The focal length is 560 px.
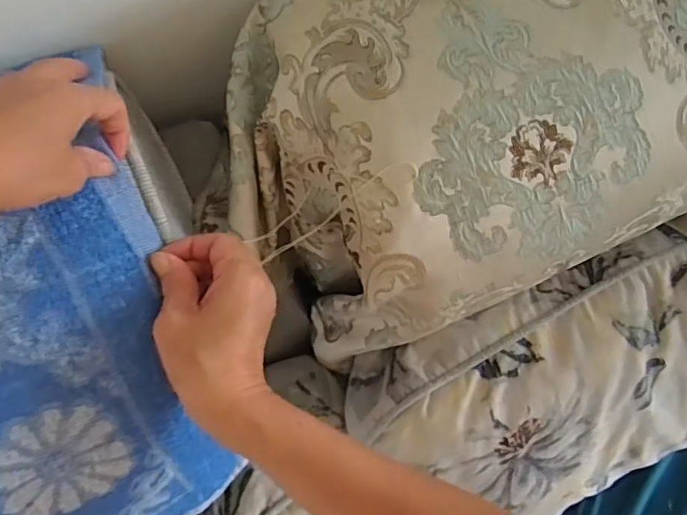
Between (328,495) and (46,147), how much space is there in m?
0.242

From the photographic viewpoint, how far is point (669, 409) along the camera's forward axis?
2.103 feet

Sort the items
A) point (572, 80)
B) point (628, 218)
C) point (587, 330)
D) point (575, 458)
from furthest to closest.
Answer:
point (575, 458), point (587, 330), point (628, 218), point (572, 80)

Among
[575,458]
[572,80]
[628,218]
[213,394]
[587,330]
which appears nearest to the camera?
[213,394]

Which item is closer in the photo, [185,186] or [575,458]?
[185,186]

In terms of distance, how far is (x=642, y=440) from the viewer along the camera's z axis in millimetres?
654

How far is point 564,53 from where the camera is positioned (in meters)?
0.382

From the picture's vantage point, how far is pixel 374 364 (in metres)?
0.572

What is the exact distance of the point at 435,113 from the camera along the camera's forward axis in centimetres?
38.4

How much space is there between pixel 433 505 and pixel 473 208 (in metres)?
0.196

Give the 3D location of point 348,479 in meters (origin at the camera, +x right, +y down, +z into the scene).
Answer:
(0.006, 0.124, 0.341)

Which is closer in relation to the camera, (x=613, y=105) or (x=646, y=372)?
(x=613, y=105)

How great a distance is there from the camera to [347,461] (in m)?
0.344

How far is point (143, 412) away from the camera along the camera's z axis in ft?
1.320

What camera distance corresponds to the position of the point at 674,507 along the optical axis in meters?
0.786

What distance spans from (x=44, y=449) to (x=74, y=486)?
0.034 metres

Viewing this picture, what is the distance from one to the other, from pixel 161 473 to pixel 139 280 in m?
0.138

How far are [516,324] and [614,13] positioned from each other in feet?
0.996

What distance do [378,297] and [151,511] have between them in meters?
0.219

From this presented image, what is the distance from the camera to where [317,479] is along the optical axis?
1.128 feet

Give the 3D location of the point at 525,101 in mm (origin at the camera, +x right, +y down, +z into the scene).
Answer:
(135, -115, 385)

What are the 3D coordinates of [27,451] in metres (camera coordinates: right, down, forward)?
(-0.180, 0.109, 0.383)

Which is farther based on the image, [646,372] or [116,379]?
[646,372]
